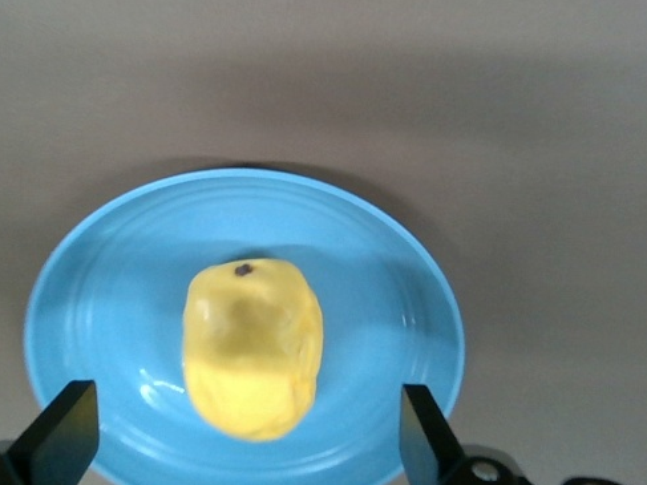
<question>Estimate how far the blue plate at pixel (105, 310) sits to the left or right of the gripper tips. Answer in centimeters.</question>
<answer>left by 7.3 cm</answer>
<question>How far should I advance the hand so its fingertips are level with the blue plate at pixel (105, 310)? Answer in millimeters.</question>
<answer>approximately 75 mm</answer>
